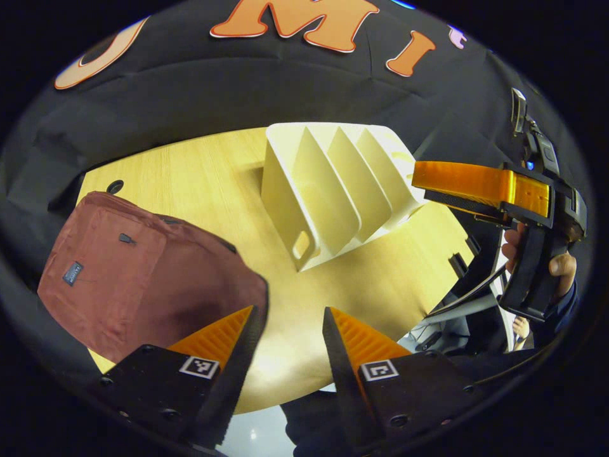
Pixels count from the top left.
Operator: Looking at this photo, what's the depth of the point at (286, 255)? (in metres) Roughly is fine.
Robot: Somewhere near 0.40 m.
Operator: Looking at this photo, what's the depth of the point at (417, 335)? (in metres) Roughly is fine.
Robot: That's 1.01 m.
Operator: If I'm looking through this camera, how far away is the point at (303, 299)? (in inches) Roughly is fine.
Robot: Estimated at 14 in.
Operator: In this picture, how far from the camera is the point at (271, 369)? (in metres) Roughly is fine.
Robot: Roughly 0.27 m.
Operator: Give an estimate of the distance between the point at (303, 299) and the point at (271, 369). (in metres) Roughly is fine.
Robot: ~0.17 m
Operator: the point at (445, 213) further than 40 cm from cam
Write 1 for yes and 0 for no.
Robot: 1
